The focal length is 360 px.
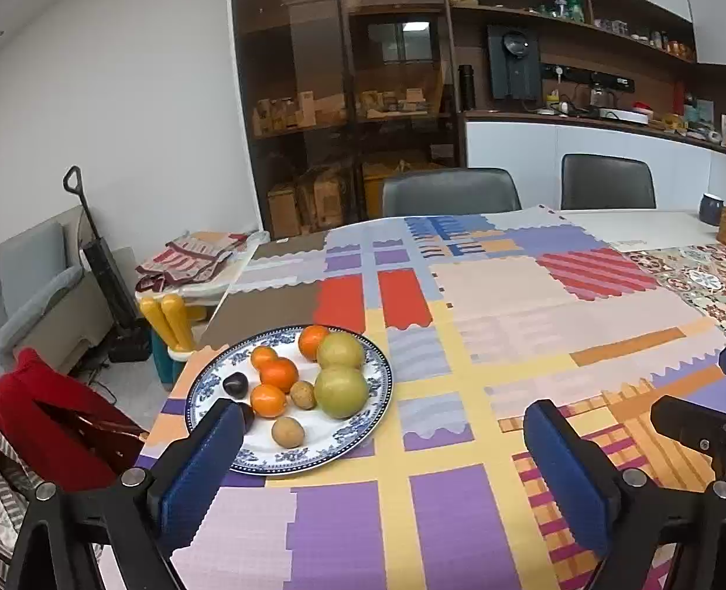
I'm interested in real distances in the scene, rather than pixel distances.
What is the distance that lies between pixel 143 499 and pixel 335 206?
1520mm

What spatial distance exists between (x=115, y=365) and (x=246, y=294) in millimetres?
1727

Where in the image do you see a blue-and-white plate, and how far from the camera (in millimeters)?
[365, 426], 296 millimeters

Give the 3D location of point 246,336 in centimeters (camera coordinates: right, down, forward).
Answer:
(-15.9, 5.6, 46.9)

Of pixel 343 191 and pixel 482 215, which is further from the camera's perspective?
pixel 343 191

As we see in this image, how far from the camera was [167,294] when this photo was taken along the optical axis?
123.5 cm

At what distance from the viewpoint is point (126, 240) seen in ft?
5.626

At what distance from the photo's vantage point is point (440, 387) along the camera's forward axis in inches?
13.51

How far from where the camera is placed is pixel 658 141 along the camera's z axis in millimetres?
1162

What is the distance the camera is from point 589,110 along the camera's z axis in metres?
1.398

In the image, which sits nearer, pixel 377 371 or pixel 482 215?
pixel 377 371

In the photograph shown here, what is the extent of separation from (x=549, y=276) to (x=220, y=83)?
165.1 centimetres

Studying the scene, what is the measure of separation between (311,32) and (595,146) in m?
1.259

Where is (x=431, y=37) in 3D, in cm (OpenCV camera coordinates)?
(26.8, -107.5, 120.1)

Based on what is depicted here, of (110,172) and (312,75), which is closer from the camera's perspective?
(312,75)

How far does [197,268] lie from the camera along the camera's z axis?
1380 mm

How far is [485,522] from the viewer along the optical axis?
0.687 ft

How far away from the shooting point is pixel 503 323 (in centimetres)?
42.2
